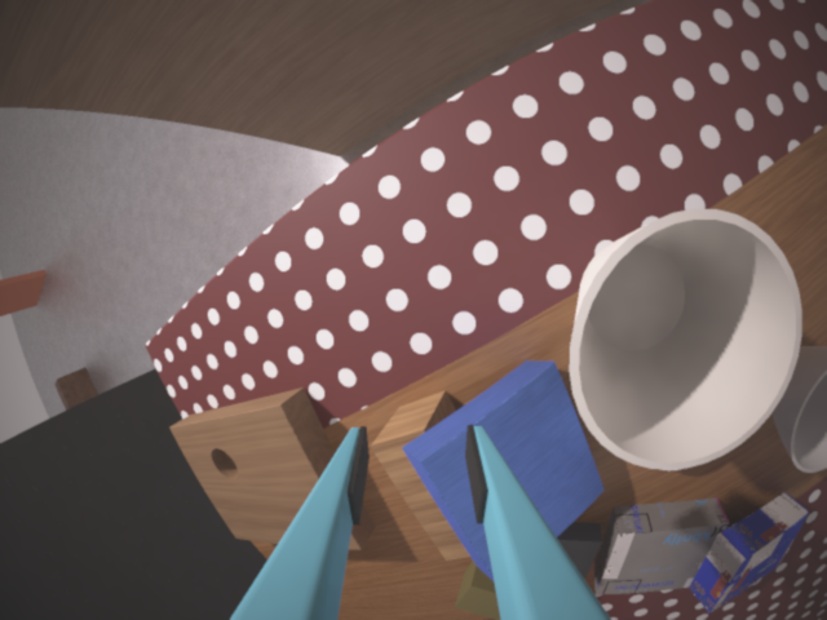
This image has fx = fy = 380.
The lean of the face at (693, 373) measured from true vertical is 9 deg.
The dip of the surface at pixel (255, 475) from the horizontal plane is 0 deg.
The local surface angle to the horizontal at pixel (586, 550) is 0 deg.
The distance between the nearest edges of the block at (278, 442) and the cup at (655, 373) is 172 millimeters.
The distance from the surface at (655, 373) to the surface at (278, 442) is 224 millimeters.
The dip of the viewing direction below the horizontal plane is 68 deg.
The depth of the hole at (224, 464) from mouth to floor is 15 millimeters.
